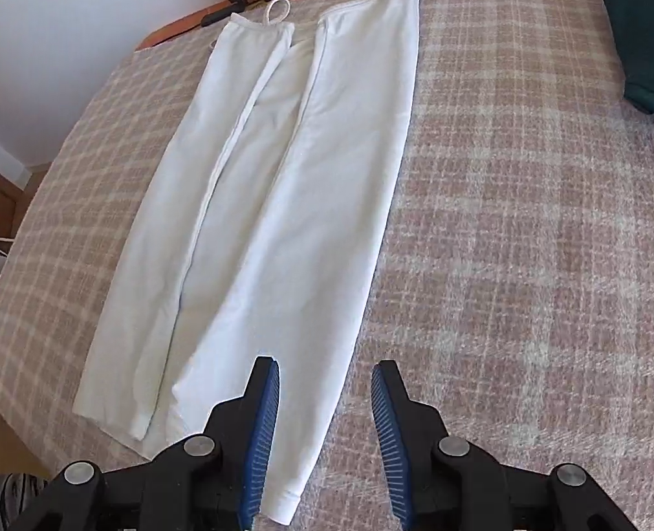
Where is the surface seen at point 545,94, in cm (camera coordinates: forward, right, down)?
(22.7, 15.0, -11.7)

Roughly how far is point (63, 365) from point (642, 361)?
40.5 centimetres

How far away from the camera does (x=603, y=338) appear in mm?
156

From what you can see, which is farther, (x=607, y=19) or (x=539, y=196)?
(x=607, y=19)

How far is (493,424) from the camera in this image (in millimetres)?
161

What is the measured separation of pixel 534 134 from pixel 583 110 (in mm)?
46

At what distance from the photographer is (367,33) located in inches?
11.79

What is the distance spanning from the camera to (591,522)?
50 millimetres

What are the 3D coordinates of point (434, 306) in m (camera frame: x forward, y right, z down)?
(0.197, 0.054, 0.021)

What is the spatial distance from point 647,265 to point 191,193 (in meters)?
0.31

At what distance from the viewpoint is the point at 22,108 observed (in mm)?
928

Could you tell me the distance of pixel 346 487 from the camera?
0.17 metres

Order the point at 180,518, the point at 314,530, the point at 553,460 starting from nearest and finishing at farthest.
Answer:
the point at 180,518 → the point at 553,460 → the point at 314,530

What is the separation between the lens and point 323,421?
18.6 centimetres

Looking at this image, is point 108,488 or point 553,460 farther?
point 553,460

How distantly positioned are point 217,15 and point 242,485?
57.5 cm

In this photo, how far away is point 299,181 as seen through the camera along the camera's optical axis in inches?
10.25

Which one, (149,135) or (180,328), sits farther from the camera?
(149,135)

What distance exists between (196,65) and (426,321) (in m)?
0.40

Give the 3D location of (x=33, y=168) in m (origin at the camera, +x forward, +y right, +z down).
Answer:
(1.331, -1.248, -0.419)

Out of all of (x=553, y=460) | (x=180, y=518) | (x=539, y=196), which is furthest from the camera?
(x=539, y=196)

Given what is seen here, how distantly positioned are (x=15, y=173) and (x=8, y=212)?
0.607 feet

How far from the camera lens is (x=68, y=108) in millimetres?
891
